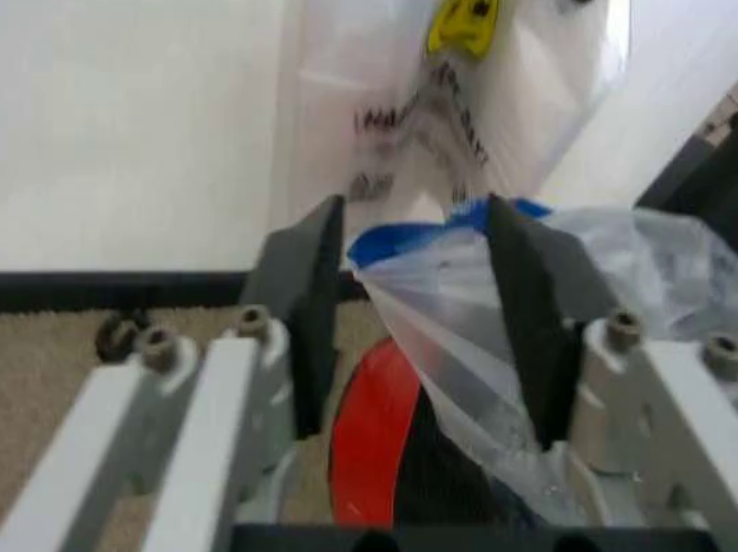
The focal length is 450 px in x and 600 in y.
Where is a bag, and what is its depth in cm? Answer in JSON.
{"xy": [465, 18], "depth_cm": 41.4}
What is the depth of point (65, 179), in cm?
40.6
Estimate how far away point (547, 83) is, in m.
0.35
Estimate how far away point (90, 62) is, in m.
0.35
